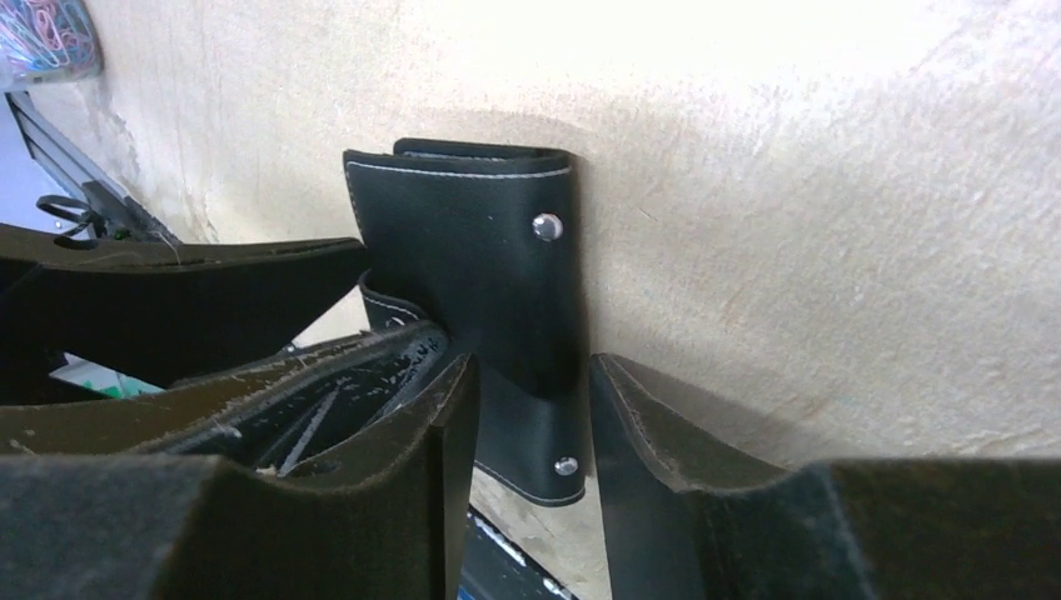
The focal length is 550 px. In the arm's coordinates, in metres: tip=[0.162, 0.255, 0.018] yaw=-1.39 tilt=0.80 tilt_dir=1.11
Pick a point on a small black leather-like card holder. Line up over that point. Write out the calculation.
Small black leather-like card holder: at (462, 205)
Spot straight below the gripper: (534, 364)
Offset right in the image ≈ -0.019 m
Offset up in the image ≈ 0.042 m
Image right, in the arm's axes = (cos(yaw), sin(yaw)) = (cos(-1.39), sin(-1.39)) = (0.180, -0.984)
Image up, in the arm's axes = (-sin(yaw), cos(yaw)) = (0.984, 0.180)
Move = offset right × image right + offset up × image up = -0.019 × (0.180, -0.984) + 0.042 × (0.984, 0.180) = (0.038, 0.026) m
Goal = tip + move = (0.162, 0.255) + (0.038, 0.026) = (0.200, 0.281) m
Length of the move = √(0.038² + 0.026²) = 0.046 m
Lined up to begin with (within 0.02 m)? 0.046 ≥ 0.02, so no
